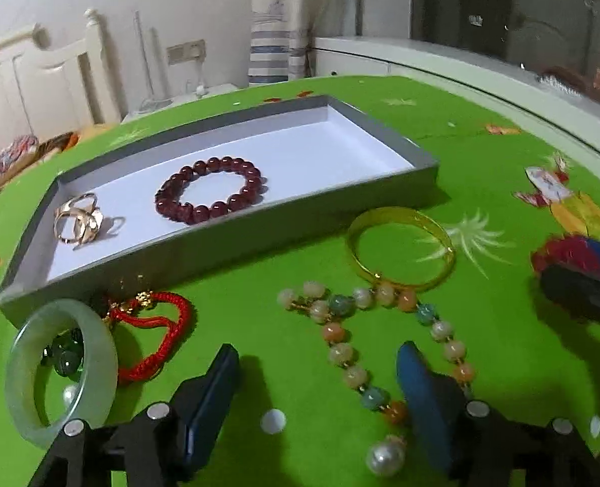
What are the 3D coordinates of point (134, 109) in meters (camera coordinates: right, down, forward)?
(-0.758, -0.625, 1.186)

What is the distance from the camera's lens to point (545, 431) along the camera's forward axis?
53 mm

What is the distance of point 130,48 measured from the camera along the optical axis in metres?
1.001

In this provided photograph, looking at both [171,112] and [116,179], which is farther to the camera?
[171,112]

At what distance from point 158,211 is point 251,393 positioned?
0.144m

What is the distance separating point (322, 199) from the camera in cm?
16.0

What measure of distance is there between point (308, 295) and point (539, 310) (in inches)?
4.94

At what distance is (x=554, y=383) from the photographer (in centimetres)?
9.6

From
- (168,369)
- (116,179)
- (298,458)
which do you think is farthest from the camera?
(116,179)

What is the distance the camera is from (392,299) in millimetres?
140

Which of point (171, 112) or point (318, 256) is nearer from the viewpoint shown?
point (318, 256)

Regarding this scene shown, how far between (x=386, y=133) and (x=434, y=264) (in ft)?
0.394

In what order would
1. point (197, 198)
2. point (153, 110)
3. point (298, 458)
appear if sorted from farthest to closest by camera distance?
1. point (153, 110)
2. point (197, 198)
3. point (298, 458)

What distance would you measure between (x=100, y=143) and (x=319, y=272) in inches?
16.55

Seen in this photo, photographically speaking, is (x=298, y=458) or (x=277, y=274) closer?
(x=298, y=458)

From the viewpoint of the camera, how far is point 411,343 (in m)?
0.105

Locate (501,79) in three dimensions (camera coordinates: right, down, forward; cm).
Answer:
(29.1, -25.5, 34.4)

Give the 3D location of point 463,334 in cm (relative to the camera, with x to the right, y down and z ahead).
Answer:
(7.5, 4.1, 12.4)

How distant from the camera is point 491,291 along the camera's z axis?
0.141 m

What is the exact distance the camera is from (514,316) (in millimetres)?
127

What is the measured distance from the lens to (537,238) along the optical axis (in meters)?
0.168

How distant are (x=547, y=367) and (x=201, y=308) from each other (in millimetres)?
173

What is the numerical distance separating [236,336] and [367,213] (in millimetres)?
101
